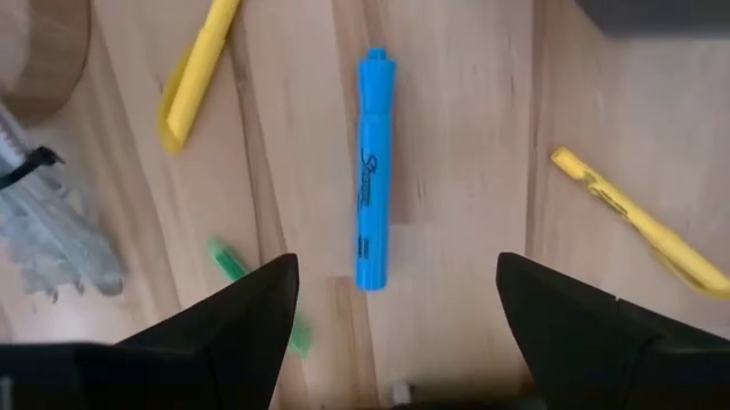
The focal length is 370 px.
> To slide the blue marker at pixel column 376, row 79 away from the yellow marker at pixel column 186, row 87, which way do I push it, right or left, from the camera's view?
right
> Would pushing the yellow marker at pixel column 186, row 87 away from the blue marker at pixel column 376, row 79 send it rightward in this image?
no
